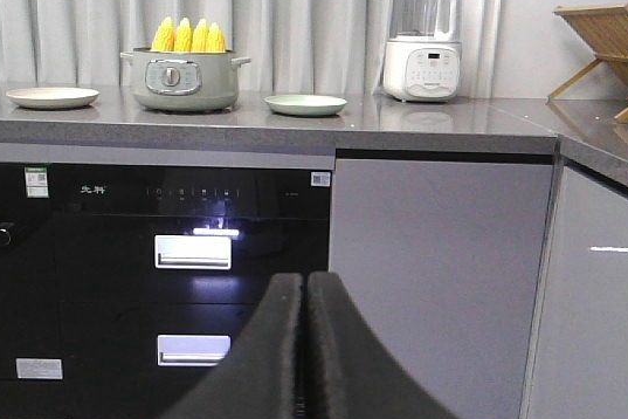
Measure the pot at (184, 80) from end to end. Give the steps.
True span ≈ 23.1 cm
Opposite edges: (132, 78), (236, 82)
Span in pixels = √((236 - 132)² + (82 - 78)²) = 104 px
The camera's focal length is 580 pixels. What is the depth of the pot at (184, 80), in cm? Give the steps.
Depth = focal length · true span / span in pixels = 580 · 23.1 / 104 = 128.8 cm
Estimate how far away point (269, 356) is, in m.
0.083
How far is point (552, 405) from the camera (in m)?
1.210
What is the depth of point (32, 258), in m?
1.250
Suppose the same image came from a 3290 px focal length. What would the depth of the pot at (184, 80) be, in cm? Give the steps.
Depth = focal length · true span / span in pixels = 3290 · 23.1 / 104 = 730.8 cm
